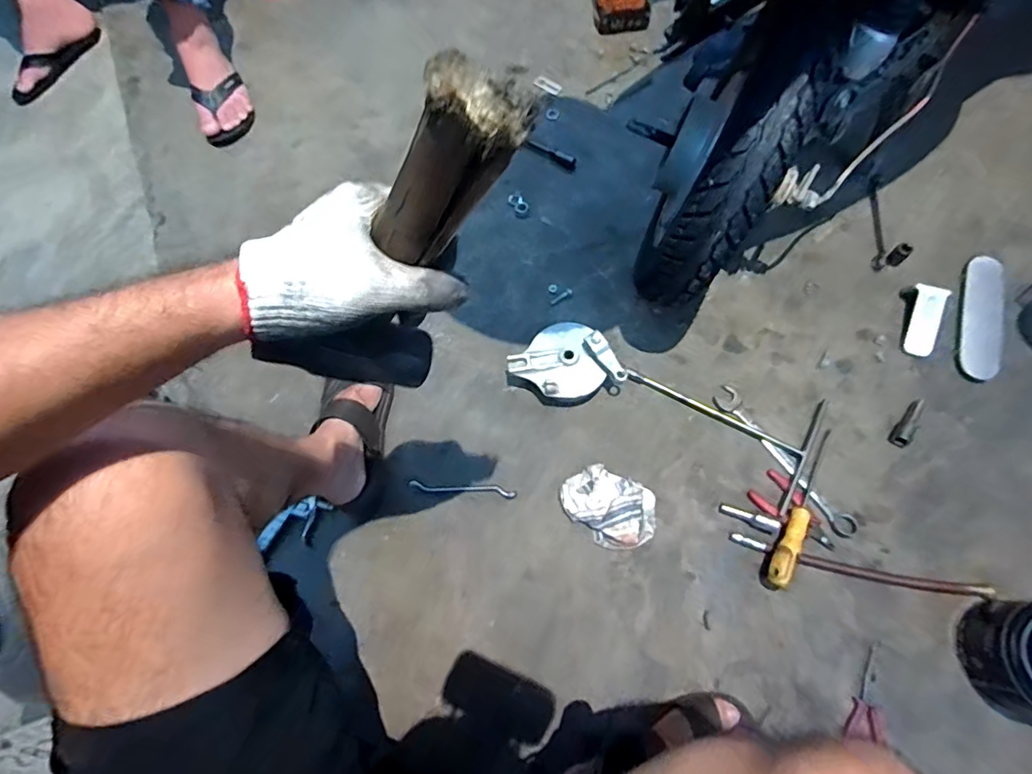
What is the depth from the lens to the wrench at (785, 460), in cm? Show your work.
Edge pixels: (721, 388), (856, 532)
Actual size parallel to the image plane ≈ 28.9 cm
Apparent size = sqrt((856 - 721)^2 + (532 - 388)^2) = 197 px
Focal length ≈ 510 px
Distance = focal length * actual size / apparent size = 510 * 28.9 / 197 = 74.8 cm
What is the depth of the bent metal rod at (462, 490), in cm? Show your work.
Edge pixels: (408, 486), (516, 493)
Actual size parallel to the image plane ≈ 16.0 cm
Apparent size = sqrt((516 - 408)^2 + (493 - 486)^2) = 108 px
Distance = focal length * actual size / apparent size = 510 * 16.0 / 108 = 75.6 cm
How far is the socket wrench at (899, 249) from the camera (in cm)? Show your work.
Edge pixels: (875, 181), (881, 270)
Actual size parallel to the image plane ≈ 15.4 cm
Apparent size = sqrt((881 - 875)^2 + (270 - 181)^2) = 89 px
Distance = focal length * actual size / apparent size = 510 * 15.4 / 89 = 88.2 cm
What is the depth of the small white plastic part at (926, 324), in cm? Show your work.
Edge pixels: (932, 286), (909, 355)
Actual size parallel to the image plane ≈ 11.5 cm
Apparent size = sqrt((932 - 909)^2 + (355 - 286)^2) = 73 px
Distance = focal length * actual size / apparent size = 510 * 11.5 / 73 = 80.3 cm
